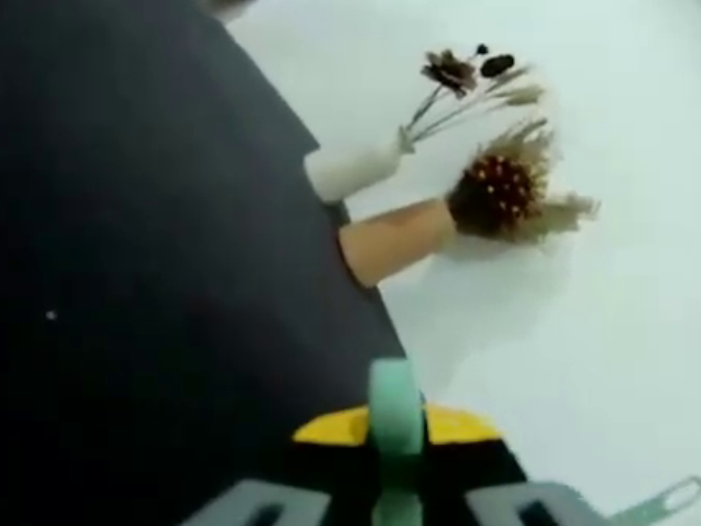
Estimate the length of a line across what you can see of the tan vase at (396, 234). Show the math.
Real size ≈ 7.0 cm
Edges: (386, 214), (411, 264)
Size in the image = √((411 - 386)² + (264 - 214)²) = 56 px
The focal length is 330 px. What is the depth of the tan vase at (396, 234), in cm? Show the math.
Distance = focal length × real size / size in the image = 330 × 7.0 / 56 = 41.2 cm
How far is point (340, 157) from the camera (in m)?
0.394
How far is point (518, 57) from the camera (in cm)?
56.6
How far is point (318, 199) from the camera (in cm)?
39.6
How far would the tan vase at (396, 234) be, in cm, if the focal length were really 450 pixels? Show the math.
Distance = focal length × real size / size in the image = 450 × 7.0 / 56 = 56.2 cm
